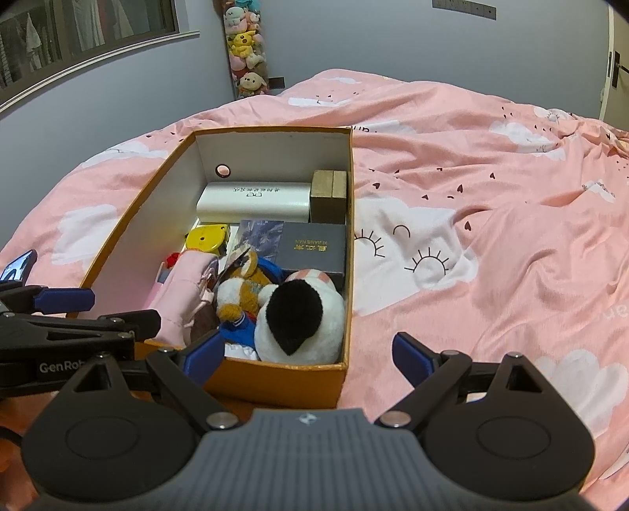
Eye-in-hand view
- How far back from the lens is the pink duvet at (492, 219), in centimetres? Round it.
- roughly 34 centimetres
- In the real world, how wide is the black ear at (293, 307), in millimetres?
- roughly 41 millimetres
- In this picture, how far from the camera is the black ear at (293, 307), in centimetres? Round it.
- roughly 19 centimetres
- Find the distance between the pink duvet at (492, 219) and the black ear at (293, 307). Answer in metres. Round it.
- roughly 0.31 metres
